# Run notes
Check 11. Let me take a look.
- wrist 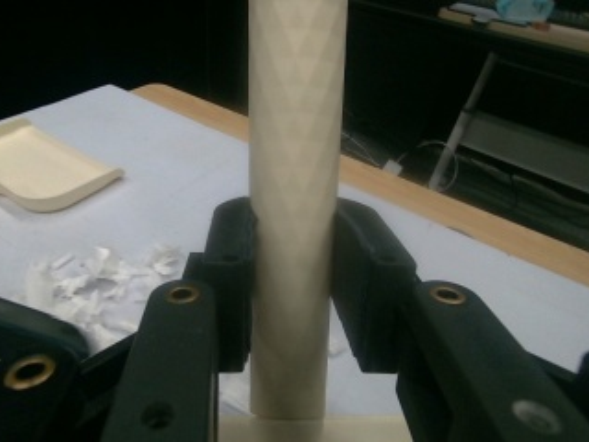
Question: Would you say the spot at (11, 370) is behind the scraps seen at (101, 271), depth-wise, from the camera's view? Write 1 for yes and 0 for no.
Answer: 0

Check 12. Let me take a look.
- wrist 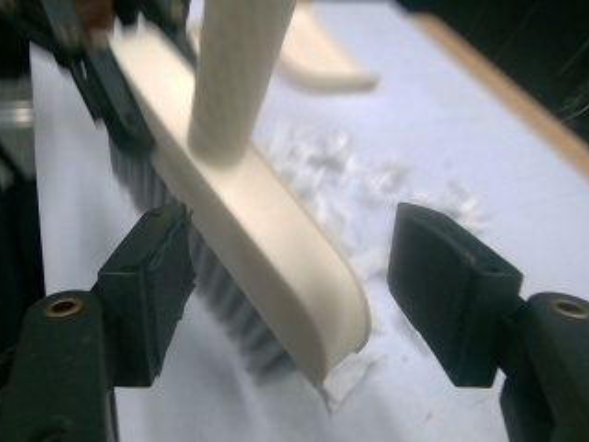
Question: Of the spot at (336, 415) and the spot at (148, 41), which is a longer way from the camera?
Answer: The spot at (336, 415)

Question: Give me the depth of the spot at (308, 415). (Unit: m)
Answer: Roughly 0.21 meters

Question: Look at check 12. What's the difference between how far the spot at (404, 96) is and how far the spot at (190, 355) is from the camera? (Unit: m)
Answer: Roughly 0.24 meters

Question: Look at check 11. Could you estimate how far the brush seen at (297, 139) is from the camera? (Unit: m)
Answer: Roughly 0.09 meters

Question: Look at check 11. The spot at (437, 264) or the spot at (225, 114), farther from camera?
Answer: The spot at (225, 114)

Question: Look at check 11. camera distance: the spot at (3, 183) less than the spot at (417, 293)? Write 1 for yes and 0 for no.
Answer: 0

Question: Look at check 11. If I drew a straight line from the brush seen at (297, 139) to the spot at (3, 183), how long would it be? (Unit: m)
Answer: Roughly 0.39 meters

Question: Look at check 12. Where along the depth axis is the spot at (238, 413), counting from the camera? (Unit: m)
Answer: Roughly 0.20 meters

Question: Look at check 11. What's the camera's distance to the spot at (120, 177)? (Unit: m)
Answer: Roughly 0.42 meters

